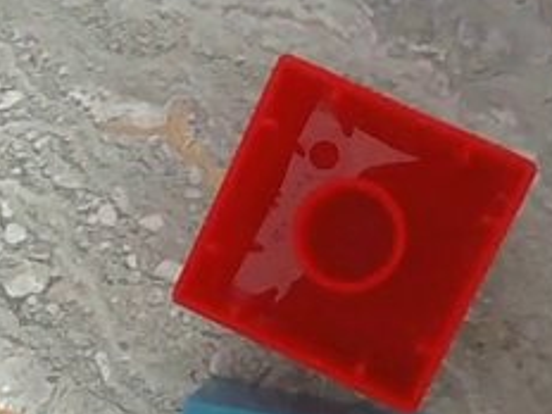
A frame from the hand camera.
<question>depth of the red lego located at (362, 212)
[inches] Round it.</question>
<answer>About 4 in.</answer>
